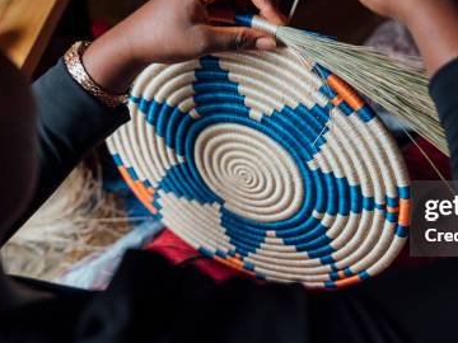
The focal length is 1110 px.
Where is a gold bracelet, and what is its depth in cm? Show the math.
Location: (85, 79)
Edge pixels: (66, 50), (113, 106)
Size in pixels = sqrt((113 - 66)^2 + (106 - 50)^2) = 73 px
True size ≈ 6.3 cm
Depth = focal length * true size / size in pixels = 1110 * 6.3 / 73 = 95.8 cm
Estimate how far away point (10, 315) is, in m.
0.74
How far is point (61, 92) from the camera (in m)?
0.94
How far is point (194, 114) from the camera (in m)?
1.02
